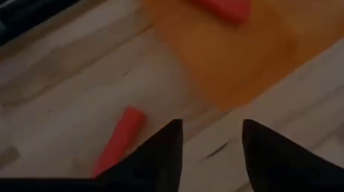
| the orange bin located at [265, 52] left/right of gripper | right |
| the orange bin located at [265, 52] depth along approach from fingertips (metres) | 0.137 |
